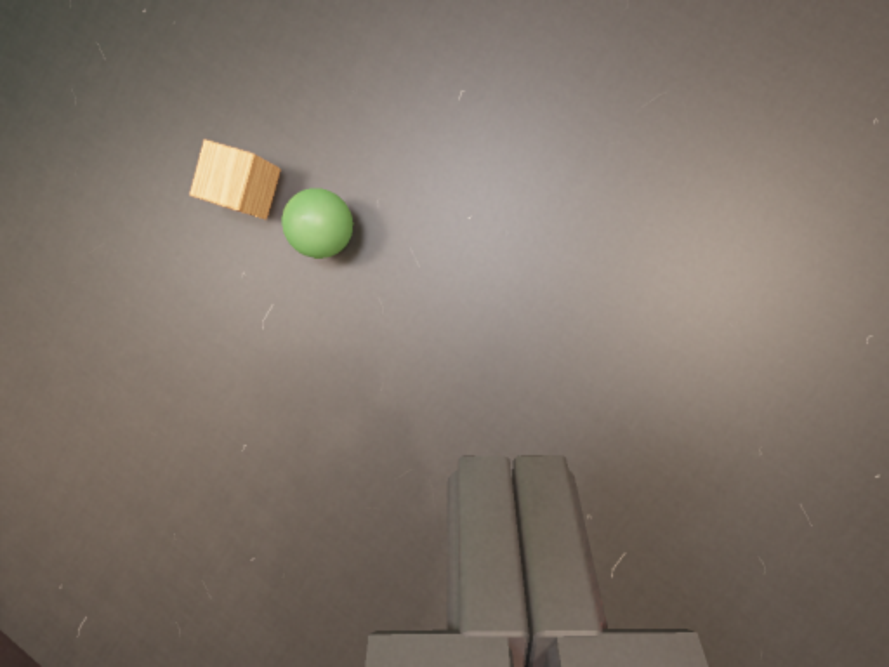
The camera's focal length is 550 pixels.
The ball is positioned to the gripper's left.
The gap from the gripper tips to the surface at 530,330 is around 21.4 cm.
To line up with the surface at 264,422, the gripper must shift left.
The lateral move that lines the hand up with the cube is 13.3 cm left.
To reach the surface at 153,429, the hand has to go left.
